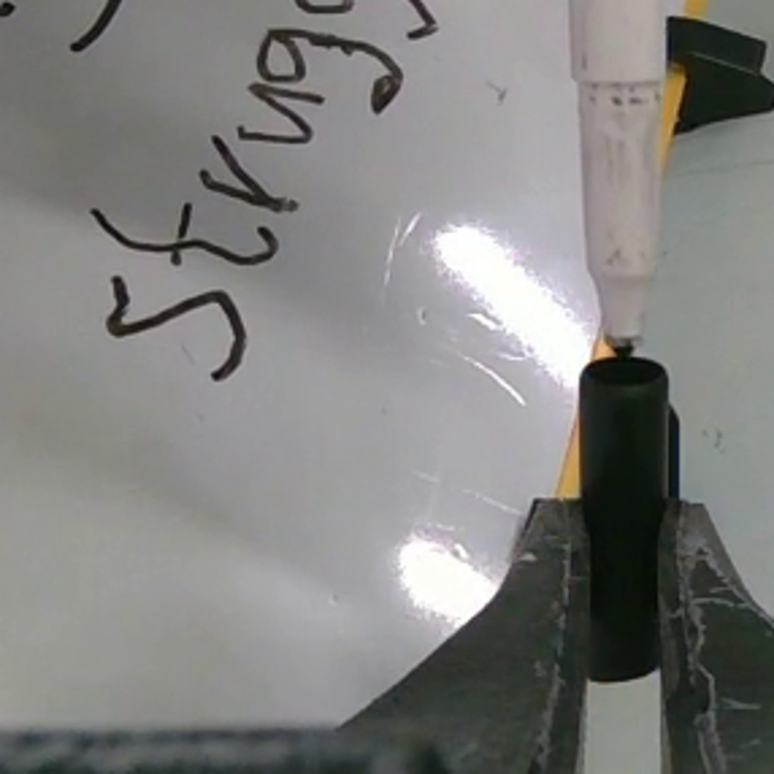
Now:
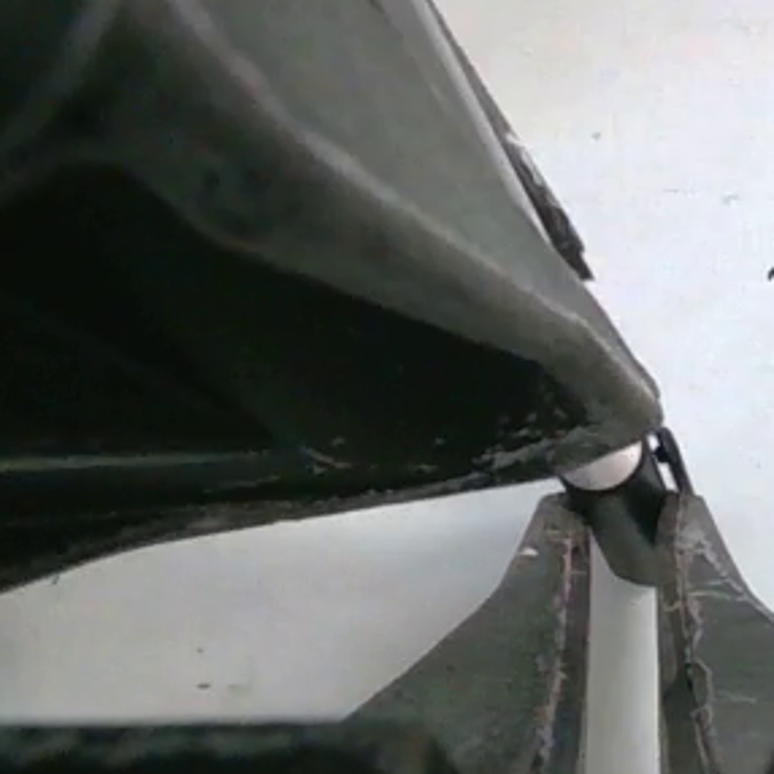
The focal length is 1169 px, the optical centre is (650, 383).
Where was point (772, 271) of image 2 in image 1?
out of view
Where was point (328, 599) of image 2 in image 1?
out of view
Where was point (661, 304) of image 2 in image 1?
out of view
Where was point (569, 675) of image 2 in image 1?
on the gripper
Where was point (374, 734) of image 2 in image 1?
on the gripper
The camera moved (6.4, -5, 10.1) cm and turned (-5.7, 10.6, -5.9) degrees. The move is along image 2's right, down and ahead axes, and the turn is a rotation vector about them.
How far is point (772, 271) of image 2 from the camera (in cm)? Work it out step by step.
In image 1: out of view, so can't triangulate
Depth: about 18.0 cm
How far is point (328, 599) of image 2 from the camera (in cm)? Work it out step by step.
In image 1: out of view, so can't triangulate
Depth: about 18.1 cm
